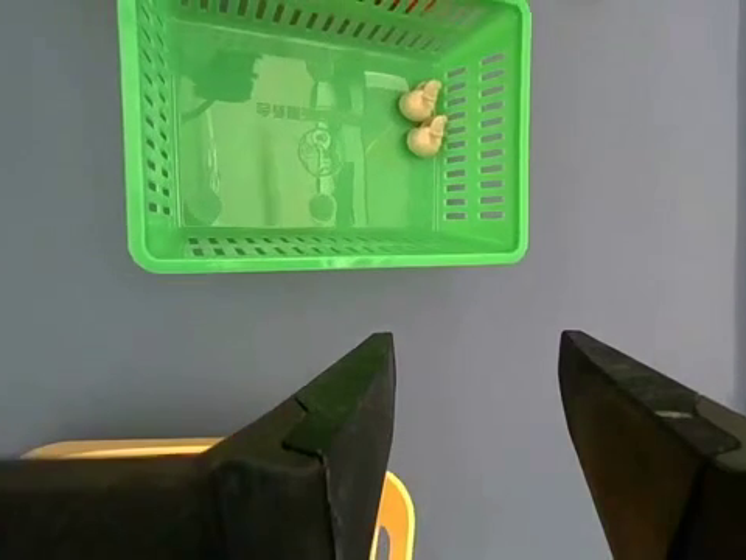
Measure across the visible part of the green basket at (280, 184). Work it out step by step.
Actual size ≈ 15.1 cm
Opposite edges: (125, 136), (527, 136)
Apparent size = 527 − 125 = 402 px
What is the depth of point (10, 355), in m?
0.183
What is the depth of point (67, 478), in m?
0.035
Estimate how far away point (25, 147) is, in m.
0.182
